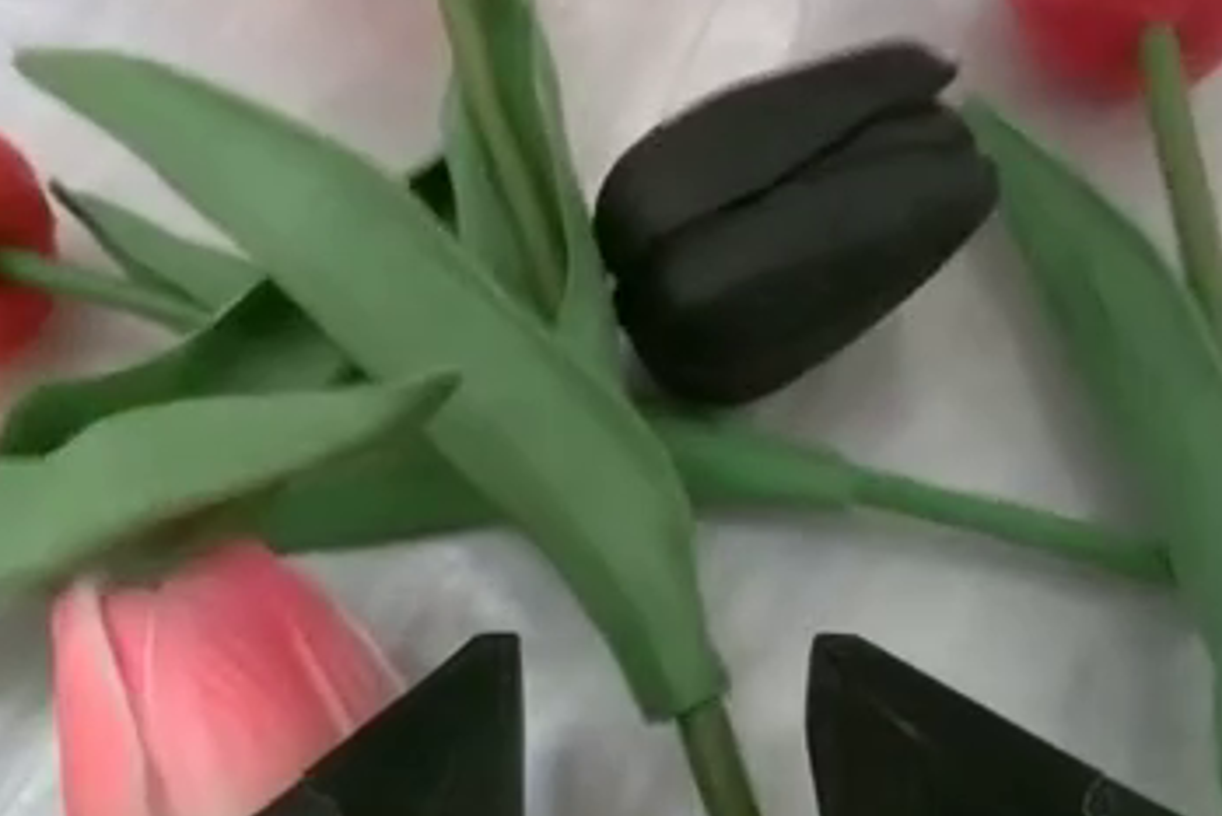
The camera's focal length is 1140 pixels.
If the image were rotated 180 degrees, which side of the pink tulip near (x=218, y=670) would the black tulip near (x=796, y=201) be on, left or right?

left

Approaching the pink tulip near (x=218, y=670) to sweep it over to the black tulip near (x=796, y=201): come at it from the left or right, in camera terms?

left

